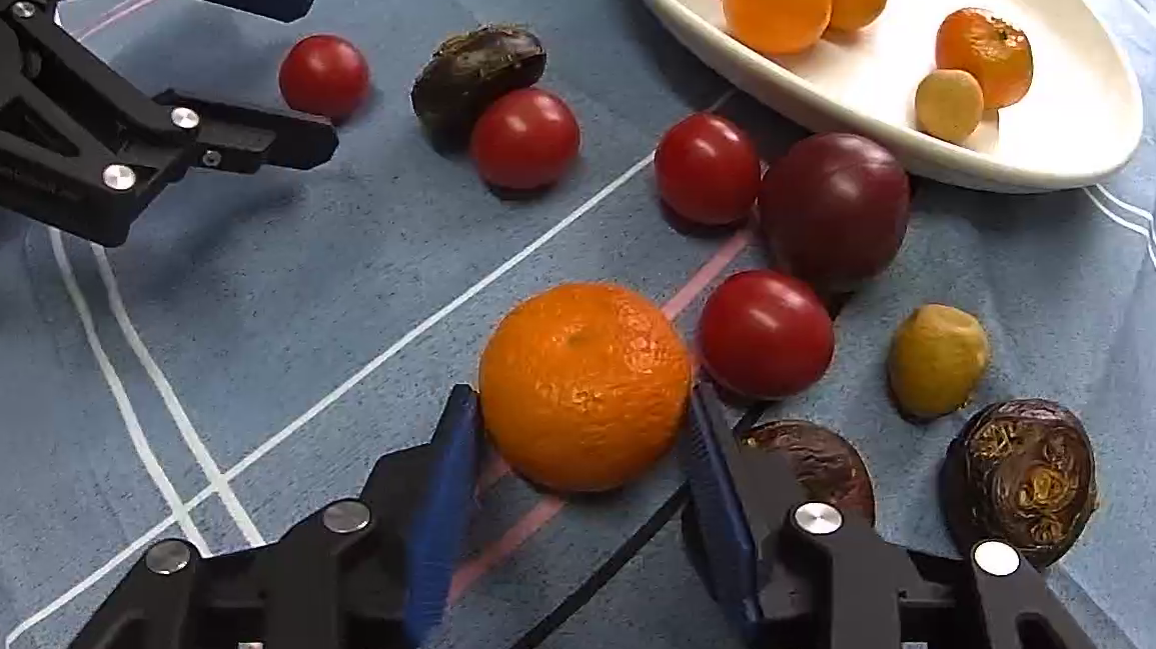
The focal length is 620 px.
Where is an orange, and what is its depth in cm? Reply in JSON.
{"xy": [583, 370], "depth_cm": 11.1}
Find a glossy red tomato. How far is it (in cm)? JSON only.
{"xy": [767, 339], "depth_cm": 12.8}
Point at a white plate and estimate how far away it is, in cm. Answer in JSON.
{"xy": [1072, 131], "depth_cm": 19.2}
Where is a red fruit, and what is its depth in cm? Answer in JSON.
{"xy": [833, 203], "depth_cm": 14.0}
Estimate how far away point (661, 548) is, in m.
0.122
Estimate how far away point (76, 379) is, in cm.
12.7
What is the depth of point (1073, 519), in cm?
10.0
